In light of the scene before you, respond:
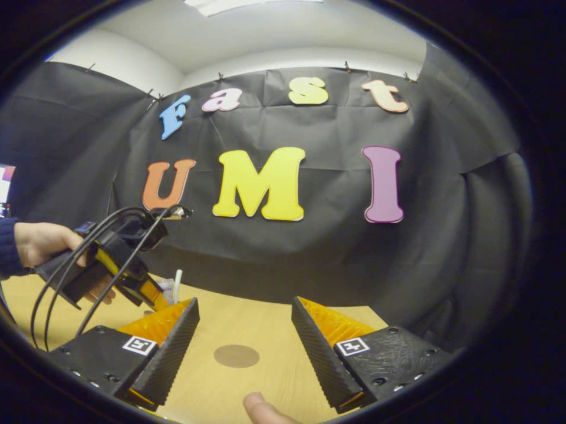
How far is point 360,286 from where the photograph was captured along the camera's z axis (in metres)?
0.595

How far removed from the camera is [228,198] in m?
0.736

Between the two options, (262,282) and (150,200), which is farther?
(150,200)

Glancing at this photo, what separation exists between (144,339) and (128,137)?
4.811 feet

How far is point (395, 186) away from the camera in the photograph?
0.585 metres

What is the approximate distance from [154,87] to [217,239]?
1.535 m

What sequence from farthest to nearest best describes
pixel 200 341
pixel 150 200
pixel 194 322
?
pixel 150 200
pixel 200 341
pixel 194 322

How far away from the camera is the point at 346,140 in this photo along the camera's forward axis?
67.9cm

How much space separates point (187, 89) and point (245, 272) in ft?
4.603

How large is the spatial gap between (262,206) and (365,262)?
0.438 metres

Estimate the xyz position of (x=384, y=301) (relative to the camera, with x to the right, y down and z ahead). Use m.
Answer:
(0.397, 0.364, 0.563)

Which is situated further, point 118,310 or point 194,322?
point 118,310

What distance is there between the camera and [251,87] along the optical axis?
2.762 feet

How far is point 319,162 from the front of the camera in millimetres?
680

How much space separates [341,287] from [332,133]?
66.5cm

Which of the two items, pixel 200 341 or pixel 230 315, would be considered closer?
pixel 200 341

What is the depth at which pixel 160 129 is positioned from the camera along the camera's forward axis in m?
0.929

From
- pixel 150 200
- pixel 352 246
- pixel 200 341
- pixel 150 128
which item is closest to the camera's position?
pixel 200 341

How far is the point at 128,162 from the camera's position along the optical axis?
2.844 ft

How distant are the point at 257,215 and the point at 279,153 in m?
0.290

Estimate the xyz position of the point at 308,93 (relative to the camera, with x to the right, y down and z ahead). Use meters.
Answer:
(0.157, -0.657, 0.763)

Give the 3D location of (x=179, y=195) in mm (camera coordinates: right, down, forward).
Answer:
(-476, -93, 785)

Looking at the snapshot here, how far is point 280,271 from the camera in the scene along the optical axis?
2.116ft
